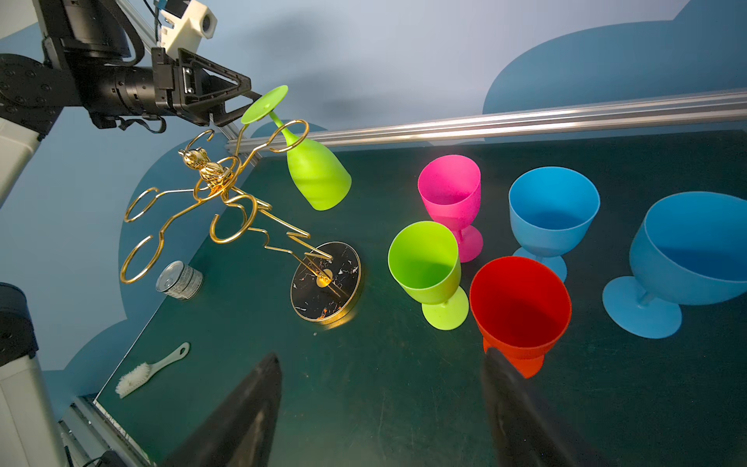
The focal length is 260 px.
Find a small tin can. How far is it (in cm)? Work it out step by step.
Pixel: (180, 279)
Opposite edges: (162, 272), (197, 292)
Apparent size = sqrt((197 - 162)**2 + (292 - 272)**2) = 40 px
True size ~ 9.5 cm
Depth = focal length * true size / apparent size = 260 * 9.5 / 40 = 61.8 cm
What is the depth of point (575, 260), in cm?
39.3
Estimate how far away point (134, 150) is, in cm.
67.6
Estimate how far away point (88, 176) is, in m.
0.606
